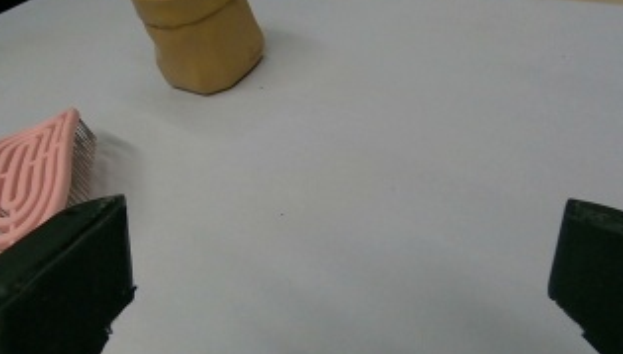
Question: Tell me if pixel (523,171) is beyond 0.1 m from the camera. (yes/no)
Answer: Yes.

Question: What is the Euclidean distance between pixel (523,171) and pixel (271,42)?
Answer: 0.228 m.

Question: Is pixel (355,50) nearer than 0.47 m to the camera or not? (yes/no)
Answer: Yes.

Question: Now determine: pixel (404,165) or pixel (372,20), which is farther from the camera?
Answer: Pixel (372,20).

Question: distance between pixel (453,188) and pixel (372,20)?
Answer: 0.198 m.

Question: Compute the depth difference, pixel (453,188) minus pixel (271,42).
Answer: -0.140 m.

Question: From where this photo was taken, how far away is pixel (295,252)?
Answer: 0.211 m.

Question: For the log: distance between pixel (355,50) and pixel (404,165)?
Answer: 0.133 m.

